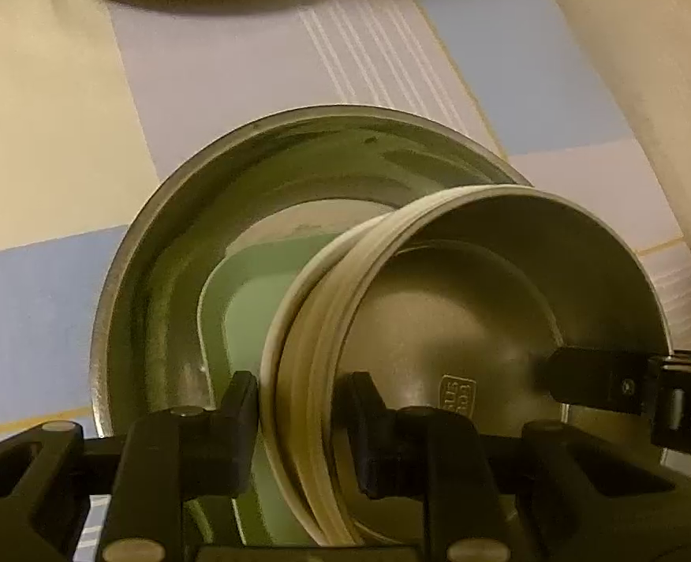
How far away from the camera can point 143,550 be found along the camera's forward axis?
6.2 centimetres

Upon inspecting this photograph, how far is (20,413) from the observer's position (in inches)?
7.69

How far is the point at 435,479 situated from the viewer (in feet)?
0.272

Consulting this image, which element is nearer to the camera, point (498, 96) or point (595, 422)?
point (595, 422)

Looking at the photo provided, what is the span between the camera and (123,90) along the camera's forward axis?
24.5cm

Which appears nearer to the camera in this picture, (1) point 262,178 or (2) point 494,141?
(1) point 262,178

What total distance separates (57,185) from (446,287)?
0.162 metres

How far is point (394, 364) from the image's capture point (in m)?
0.183

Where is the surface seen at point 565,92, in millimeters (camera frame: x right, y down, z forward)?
(137, -114, 332)

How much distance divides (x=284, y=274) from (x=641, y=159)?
25.0 centimetres

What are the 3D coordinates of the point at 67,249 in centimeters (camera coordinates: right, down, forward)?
(-11.2, -1.2, 21.8)

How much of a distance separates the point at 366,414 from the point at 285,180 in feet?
0.438

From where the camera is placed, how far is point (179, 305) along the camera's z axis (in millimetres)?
206

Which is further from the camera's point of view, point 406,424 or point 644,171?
point 644,171

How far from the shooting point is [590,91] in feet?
1.120

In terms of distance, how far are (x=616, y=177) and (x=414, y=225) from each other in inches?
9.64

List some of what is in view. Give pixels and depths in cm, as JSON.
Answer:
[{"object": "wide dish", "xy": [163, 280], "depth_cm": 20.3}, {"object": "small bowl", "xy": [488, 312], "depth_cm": 19.1}, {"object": "pale-green plate", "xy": [242, 327], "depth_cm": 22.6}]

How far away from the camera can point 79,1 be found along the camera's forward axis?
0.249 meters
